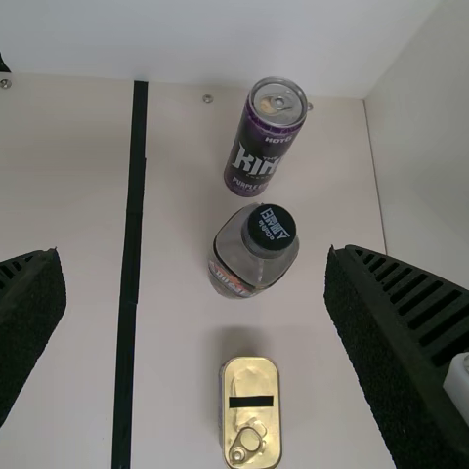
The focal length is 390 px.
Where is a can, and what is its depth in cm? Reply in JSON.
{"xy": [275, 109], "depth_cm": 34.0}
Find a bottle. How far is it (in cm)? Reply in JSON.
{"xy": [255, 246], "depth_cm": 28.7}
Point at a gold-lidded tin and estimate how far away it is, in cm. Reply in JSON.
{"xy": [248, 378], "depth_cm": 36.7}
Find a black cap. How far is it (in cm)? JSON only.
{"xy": [271, 222], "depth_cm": 29.1}
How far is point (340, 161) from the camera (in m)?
0.510
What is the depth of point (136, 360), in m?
0.401
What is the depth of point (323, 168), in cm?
50.3
